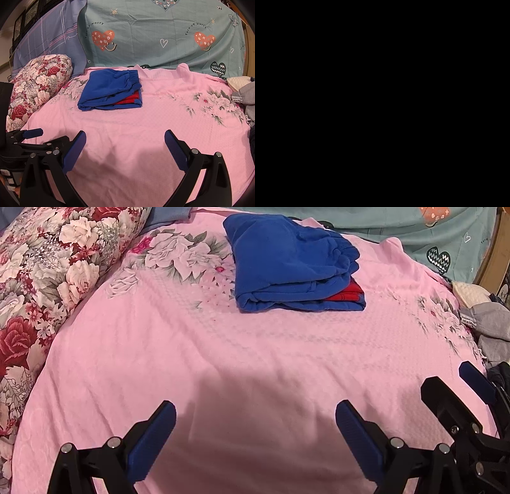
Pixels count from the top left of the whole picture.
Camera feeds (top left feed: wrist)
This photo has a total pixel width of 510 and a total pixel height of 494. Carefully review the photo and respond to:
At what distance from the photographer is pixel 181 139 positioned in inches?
7.14

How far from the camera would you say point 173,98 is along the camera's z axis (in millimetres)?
301

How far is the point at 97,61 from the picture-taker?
1.940 feet

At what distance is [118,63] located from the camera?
55.1 centimetres

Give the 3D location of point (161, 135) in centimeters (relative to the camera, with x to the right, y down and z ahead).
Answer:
(7.6, 6.9, 20.0)

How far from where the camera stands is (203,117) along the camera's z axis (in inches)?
8.73

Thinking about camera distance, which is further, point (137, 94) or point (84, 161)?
point (137, 94)

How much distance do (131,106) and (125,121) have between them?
0.053 m

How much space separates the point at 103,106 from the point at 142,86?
15.6 centimetres

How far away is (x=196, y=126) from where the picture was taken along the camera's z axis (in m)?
0.201

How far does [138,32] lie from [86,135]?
20.29 inches

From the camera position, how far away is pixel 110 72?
34.4 centimetres

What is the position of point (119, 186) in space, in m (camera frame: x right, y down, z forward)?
(-0.011, 0.137, 0.121)

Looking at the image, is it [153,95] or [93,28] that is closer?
[153,95]

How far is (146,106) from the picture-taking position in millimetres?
282

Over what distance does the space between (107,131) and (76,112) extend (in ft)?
0.451

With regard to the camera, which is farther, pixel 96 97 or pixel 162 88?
pixel 162 88
